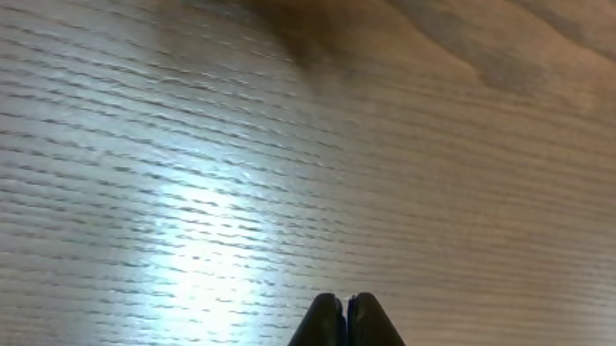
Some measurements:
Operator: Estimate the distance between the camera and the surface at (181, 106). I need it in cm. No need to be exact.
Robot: 12 cm or so.
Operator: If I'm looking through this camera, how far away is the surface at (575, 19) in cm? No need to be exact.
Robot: Roughly 13 cm from the viewpoint.
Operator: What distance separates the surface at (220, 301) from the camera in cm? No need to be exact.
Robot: About 16 cm.
